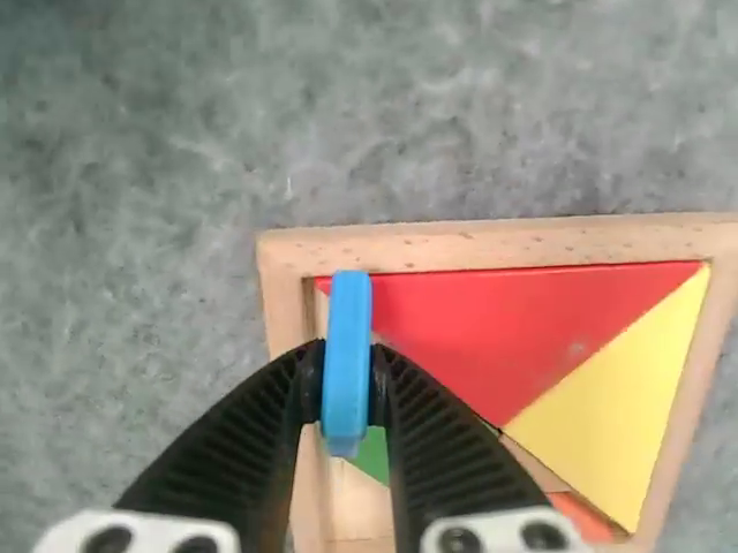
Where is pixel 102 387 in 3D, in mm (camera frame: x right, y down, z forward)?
(-74, 33, 149)

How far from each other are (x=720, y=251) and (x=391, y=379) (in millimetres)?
94

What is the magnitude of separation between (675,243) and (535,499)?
0.09m

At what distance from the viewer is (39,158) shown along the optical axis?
12.3 cm

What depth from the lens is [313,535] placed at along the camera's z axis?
0.17m

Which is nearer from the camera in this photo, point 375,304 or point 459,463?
point 459,463

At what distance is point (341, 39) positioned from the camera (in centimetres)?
12.2

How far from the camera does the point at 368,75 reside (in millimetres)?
125

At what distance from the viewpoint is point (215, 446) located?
0.09 meters

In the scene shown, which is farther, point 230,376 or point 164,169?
point 230,376

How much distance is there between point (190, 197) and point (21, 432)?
89mm

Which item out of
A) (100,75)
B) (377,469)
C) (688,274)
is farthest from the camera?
(377,469)

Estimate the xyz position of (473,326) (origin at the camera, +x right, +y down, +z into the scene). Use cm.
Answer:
(3.0, 1.5, 14.2)

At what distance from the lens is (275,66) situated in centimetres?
12.2

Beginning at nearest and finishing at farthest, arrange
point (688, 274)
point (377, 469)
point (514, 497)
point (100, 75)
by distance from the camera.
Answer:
point (514, 497), point (100, 75), point (688, 274), point (377, 469)

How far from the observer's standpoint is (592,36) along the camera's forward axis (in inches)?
4.96

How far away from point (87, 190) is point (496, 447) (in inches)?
4.31

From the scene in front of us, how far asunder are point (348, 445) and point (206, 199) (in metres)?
0.07

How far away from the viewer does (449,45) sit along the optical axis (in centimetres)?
12.5

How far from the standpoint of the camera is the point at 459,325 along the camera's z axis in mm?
142

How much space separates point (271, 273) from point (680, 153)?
4.34 inches

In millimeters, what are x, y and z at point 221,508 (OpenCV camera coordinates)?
(-22, 36, 80)
